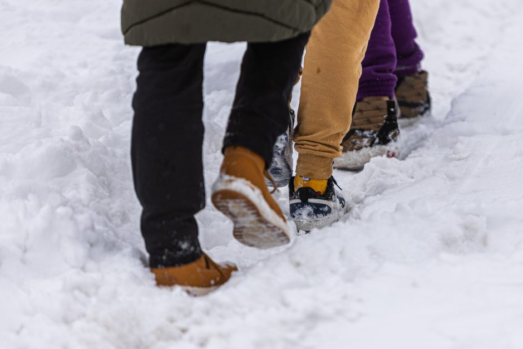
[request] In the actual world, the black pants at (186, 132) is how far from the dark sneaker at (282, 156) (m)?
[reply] 0.60m.
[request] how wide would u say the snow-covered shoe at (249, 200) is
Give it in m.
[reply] 0.10m.
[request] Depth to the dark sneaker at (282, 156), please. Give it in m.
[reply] 2.10m.
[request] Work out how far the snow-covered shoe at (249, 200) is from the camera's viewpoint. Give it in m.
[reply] 1.54m.
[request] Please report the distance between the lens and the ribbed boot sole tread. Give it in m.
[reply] 1.58m.
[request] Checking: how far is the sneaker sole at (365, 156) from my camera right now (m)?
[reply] 2.64m.
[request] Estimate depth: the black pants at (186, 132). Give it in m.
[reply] 1.53m.
